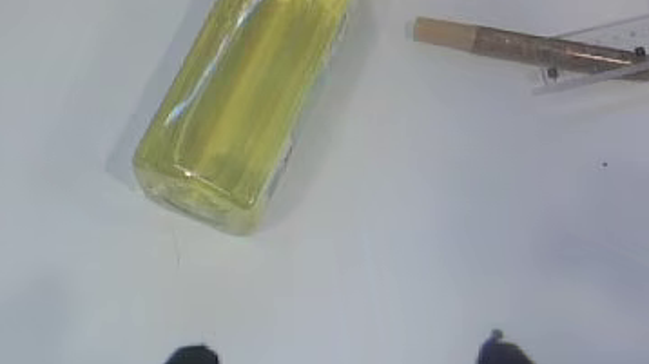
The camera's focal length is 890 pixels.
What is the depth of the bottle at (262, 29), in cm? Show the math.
Real size ≈ 5.8 cm
Edge pixels: (213, 7), (327, 58)
Size in pixels = sqrt((327 - 213)^2 + (58 - 7)^2) = 125 px
Depth = focal length * real size / size in pixels = 890 * 5.8 / 125 = 41.3 cm
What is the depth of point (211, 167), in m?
0.381
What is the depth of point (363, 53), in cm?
47.0
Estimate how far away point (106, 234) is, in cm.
42.7
